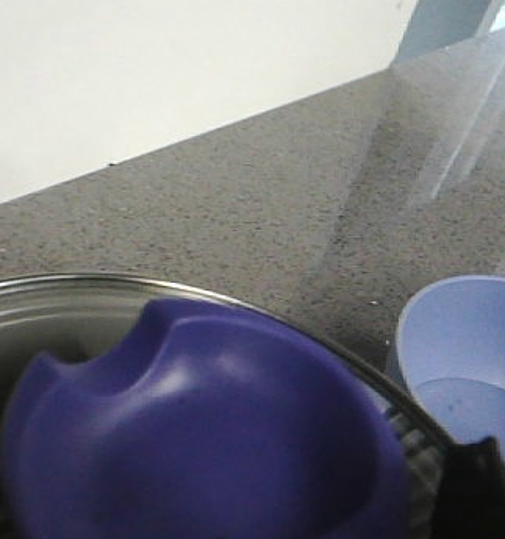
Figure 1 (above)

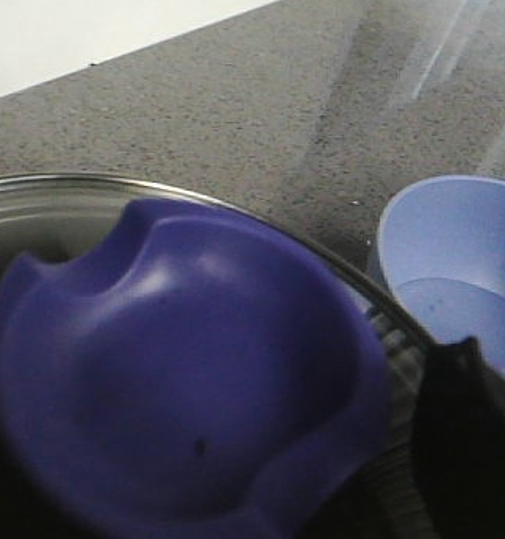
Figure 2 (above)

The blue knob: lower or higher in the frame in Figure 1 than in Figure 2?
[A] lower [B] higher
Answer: A
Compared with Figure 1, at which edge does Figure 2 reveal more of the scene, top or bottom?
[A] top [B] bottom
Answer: B
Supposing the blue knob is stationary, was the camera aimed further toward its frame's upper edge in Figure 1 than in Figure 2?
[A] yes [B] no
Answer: A
